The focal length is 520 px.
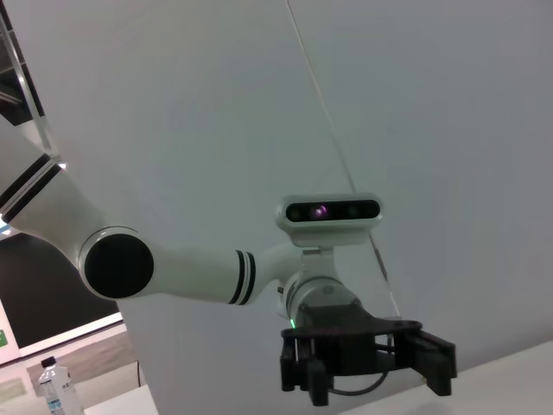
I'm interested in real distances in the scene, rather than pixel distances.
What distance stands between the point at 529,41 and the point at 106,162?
2.273ft

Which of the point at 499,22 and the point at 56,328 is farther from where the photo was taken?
the point at 56,328

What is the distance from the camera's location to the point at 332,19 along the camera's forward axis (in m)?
0.831

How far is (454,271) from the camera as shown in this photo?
2.777ft

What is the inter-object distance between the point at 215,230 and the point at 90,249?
0.339 meters

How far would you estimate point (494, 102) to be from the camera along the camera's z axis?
843 mm

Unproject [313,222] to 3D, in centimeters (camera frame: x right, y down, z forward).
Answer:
(2.8, 1.3, 47.7)

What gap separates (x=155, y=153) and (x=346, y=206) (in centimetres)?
43.5

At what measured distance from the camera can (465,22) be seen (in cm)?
83.7

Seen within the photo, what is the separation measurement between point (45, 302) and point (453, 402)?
4.075m

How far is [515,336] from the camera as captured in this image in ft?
2.789

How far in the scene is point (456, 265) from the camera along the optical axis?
846 mm

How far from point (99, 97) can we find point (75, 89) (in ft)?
0.122

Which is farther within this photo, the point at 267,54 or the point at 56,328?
the point at 56,328

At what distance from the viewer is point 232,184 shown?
0.830 metres

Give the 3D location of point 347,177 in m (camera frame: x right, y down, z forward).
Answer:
(0.105, -0.050, 0.838)

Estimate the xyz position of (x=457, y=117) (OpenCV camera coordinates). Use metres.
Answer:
(0.280, -0.147, 0.843)

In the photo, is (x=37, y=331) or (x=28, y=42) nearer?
(x=28, y=42)

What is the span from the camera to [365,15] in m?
0.833

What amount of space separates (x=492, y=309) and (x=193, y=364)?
0.484 metres

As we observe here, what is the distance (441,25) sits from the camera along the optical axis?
2.745ft
